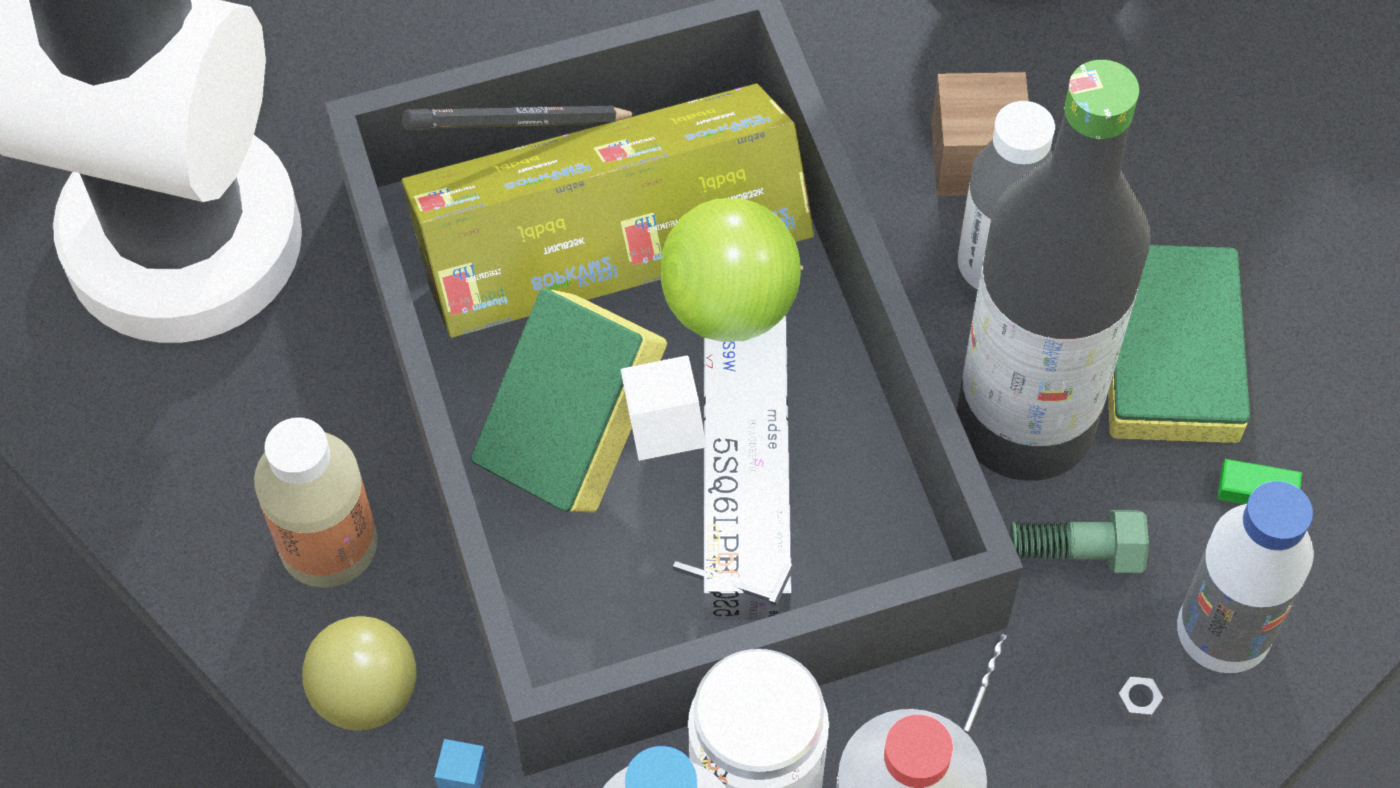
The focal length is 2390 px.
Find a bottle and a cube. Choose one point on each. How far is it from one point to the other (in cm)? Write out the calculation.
Bottle: pixel (315, 504), depth ~ 118.2 cm
Cube: pixel (663, 408), depth ~ 119.5 cm
Offset in the image plane ~ 17.8 cm
Depth offset = 119.5 - 118.2 = 1.3 cm
Total distance = sqrt(offset in the image plane**2 + depth offset**2) = sqrt(17.8**2 + 1.3**2) = 17.8 cm
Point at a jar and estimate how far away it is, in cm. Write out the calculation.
Location: (759, 722)
Edges: (689, 718), (827, 718)
Size in pixels = 827 - 689 = 138 px
Real size ~ 6.2 cm
Depth = focal length * real size / size in pixels = 2390 * 6.2 / 138 = 107.4 cm
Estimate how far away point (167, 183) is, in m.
1.198
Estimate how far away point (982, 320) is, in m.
1.186
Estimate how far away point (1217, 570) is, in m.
1.151
